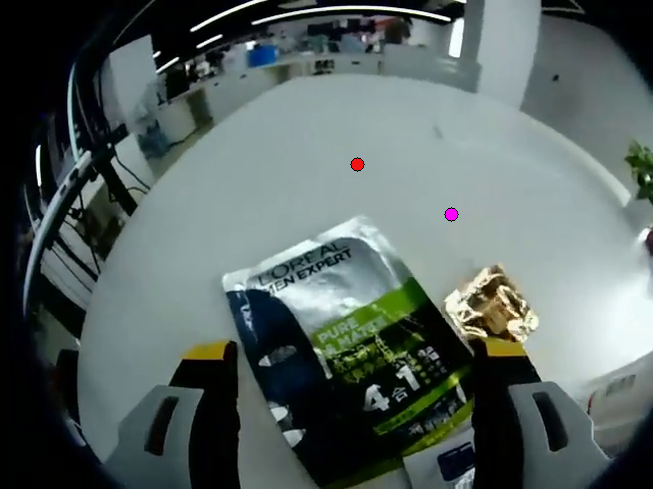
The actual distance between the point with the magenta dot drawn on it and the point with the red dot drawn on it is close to 0.110m.
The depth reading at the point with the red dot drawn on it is 0.219m.
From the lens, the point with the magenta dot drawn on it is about 0.175m away.
